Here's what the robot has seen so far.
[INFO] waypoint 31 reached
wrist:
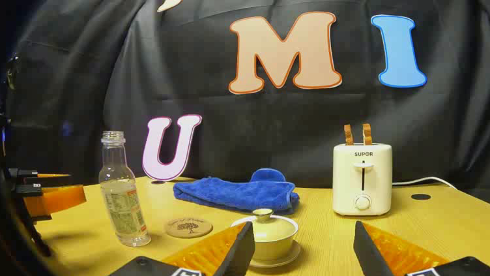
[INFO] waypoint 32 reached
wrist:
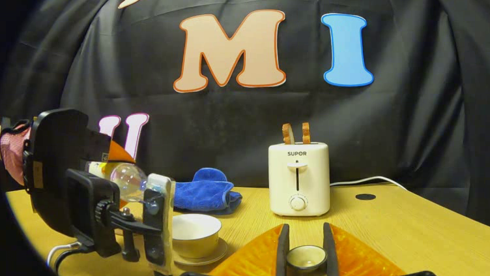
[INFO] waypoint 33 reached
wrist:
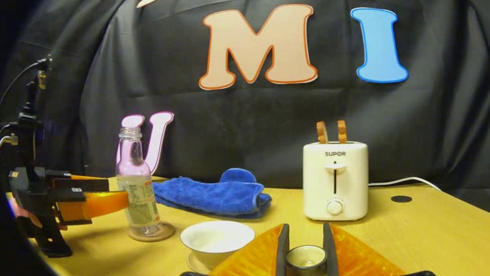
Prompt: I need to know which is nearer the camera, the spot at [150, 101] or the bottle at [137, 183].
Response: The bottle at [137, 183].

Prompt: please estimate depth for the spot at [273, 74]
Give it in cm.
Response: 61.9 cm.

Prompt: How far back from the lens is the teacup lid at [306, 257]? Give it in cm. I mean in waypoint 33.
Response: 10.5 cm.

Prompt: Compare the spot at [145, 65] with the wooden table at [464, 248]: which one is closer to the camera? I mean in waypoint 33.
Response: The wooden table at [464, 248].

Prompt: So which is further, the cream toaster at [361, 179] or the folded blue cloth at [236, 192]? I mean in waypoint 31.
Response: The folded blue cloth.

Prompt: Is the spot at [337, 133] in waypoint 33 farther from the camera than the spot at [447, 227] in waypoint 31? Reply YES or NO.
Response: YES.

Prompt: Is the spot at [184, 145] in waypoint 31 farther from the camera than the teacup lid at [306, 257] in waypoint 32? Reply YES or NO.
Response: YES.

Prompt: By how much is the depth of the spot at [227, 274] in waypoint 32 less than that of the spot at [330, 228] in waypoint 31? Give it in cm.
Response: 26.5 cm.

